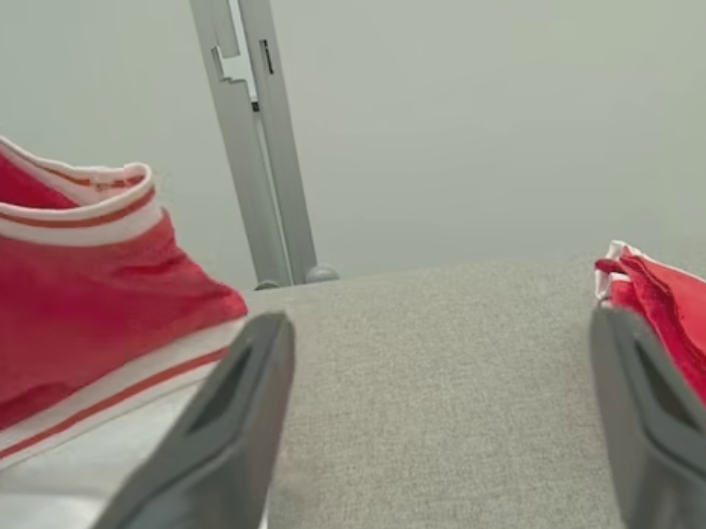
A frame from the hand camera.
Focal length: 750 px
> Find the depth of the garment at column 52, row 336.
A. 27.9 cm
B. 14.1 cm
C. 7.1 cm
A. 27.9 cm
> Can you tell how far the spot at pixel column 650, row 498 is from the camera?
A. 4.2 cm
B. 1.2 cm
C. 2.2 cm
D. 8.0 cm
D. 8.0 cm
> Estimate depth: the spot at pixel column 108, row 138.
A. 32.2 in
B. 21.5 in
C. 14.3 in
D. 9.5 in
A. 32.2 in
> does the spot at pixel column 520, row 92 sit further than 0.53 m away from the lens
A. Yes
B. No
A. Yes
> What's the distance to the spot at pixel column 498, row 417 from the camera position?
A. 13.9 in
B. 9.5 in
A. 13.9 in
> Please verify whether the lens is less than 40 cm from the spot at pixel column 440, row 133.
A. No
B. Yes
A. No
